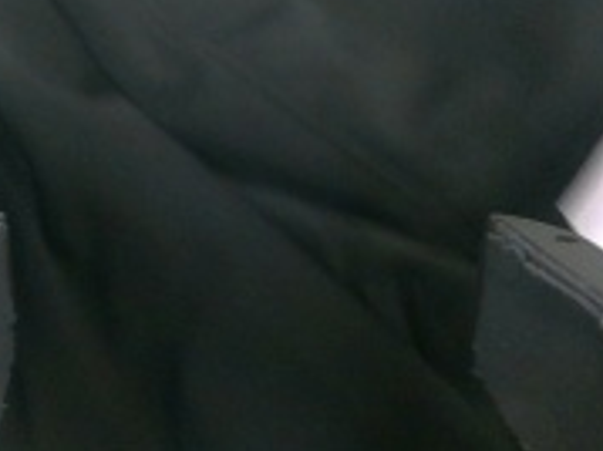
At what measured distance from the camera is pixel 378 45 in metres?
0.194

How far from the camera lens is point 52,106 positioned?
17.3 cm

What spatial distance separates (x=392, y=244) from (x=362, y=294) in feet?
0.045

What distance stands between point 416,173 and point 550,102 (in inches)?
1.52

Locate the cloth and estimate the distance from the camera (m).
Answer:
(308, 116), 0.181 m

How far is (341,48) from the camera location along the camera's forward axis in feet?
0.633

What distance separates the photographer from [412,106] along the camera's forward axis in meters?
0.183

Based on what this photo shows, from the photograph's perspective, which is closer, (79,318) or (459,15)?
(79,318)

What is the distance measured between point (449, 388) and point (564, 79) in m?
0.091

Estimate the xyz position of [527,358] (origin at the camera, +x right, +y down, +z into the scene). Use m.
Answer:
(0.026, 0.015, 0.091)

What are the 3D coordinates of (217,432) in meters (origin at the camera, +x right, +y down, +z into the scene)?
(-0.015, 0.036, 0.126)

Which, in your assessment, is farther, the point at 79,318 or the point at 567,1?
the point at 567,1

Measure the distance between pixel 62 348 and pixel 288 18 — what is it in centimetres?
10.8

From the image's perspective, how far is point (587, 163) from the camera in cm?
18.2

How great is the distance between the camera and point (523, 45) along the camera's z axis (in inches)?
7.57

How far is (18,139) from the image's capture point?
0.560 feet

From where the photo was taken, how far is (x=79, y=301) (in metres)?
0.151
